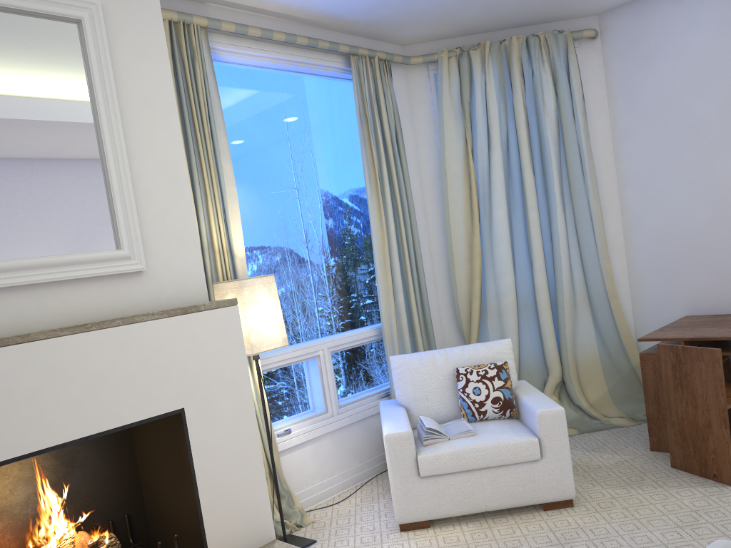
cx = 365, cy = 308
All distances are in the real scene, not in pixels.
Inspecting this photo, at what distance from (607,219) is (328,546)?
2650mm

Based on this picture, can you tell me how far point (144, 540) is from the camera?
2584 mm

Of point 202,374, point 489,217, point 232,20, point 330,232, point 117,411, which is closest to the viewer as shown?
point 117,411

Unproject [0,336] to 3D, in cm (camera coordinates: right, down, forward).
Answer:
(-112, 9, 193)

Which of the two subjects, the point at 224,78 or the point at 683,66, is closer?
the point at 224,78

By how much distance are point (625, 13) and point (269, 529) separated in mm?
3528

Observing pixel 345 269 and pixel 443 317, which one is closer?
pixel 345 269

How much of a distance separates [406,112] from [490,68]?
57 cm

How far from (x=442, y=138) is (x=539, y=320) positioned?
4.19ft

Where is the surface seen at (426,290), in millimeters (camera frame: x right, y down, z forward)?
(372, -105, 3848)

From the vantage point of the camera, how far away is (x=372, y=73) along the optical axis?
365 centimetres

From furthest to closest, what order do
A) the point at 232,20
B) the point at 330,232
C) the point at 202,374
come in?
1. the point at 330,232
2. the point at 232,20
3. the point at 202,374

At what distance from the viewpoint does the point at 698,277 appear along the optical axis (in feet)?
12.3

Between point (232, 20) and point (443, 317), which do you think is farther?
point (443, 317)

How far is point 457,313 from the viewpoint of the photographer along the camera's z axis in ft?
13.2

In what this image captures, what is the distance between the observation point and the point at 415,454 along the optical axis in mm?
2751

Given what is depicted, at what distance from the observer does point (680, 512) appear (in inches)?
102

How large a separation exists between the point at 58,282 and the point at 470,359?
1918 millimetres

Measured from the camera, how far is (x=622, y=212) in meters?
3.99

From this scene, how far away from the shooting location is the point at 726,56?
137 inches

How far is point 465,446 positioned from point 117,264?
1600mm

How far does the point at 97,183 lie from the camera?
2157mm

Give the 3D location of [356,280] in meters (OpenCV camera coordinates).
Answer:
(-0.05, -0.16, 3.67)
